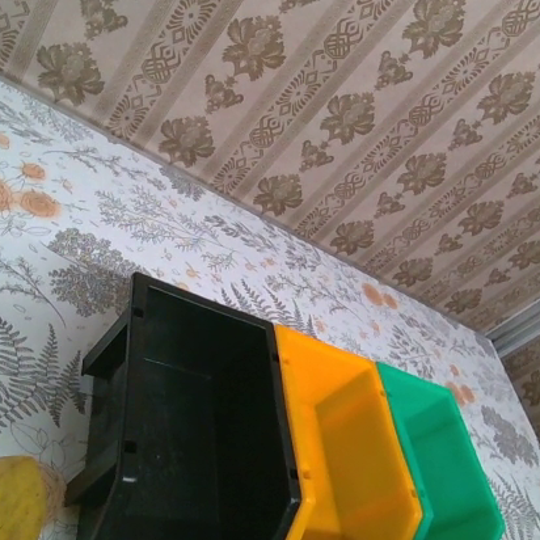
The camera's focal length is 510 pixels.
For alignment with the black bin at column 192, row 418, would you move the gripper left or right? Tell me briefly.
Left, I think.

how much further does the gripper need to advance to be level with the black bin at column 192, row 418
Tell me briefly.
Close to 243 millimeters.

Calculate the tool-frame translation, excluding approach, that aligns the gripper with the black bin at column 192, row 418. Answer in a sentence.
It's 76 millimeters left and 191 millimeters down.

